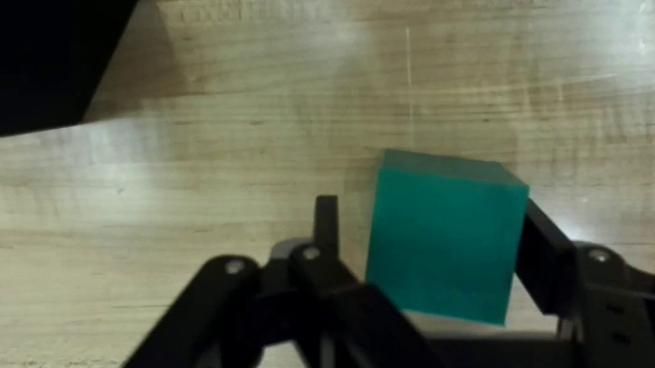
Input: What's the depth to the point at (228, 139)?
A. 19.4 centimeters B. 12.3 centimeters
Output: A
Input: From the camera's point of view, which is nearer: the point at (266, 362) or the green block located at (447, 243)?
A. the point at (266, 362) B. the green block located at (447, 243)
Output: B
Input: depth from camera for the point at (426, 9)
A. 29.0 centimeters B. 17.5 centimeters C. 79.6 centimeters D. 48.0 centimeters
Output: B
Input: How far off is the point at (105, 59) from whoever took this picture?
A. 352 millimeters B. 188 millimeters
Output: B
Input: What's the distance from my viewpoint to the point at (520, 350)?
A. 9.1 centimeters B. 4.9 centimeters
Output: A
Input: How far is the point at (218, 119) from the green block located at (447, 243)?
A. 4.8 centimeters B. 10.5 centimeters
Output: B
